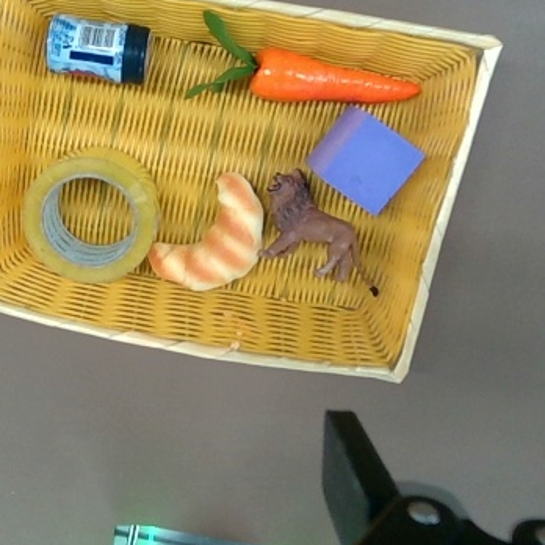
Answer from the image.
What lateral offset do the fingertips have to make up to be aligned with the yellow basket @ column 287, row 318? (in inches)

right by 4.0 inches

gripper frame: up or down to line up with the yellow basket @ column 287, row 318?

down

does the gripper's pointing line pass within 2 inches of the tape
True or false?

false

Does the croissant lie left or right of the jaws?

right

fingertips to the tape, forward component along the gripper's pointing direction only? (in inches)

14.1 inches

